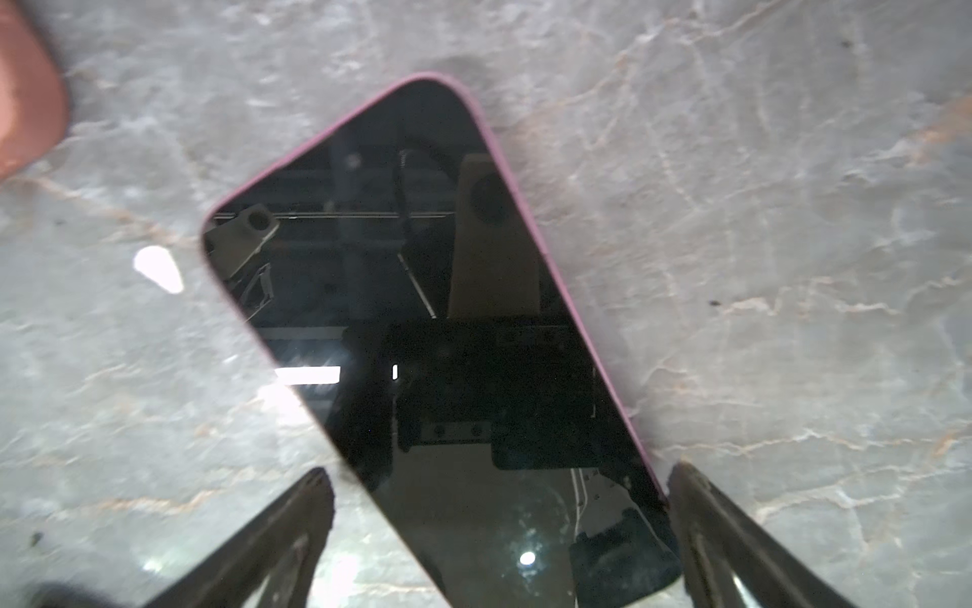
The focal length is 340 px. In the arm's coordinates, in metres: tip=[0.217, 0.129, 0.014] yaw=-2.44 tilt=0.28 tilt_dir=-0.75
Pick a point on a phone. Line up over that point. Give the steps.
Phone: pixel (420, 295)
Spot straight below the gripper: (496, 470)
Offset right in the image ≈ -0.020 m
Offset up in the image ≈ 0.049 m
Image right, in the arm's axes = (cos(yaw), sin(yaw)) = (cos(-2.44), sin(-2.44)) = (-0.764, -0.645)
Image up, in the arm's axes = (-sin(yaw), cos(yaw)) = (0.645, -0.764)
Move = offset right · image right + offset up · image up = -0.020 · (-0.764, -0.645) + 0.049 · (0.645, -0.764) = (0.047, -0.025) m
Target = tip + move = (0.217, 0.129) + (0.047, -0.025) = (0.264, 0.104) m
Length of the move = √(0.047² + (-0.025)²) = 0.053 m
Already lined up (within 0.02 m)? 0.053 ≥ 0.02, so no
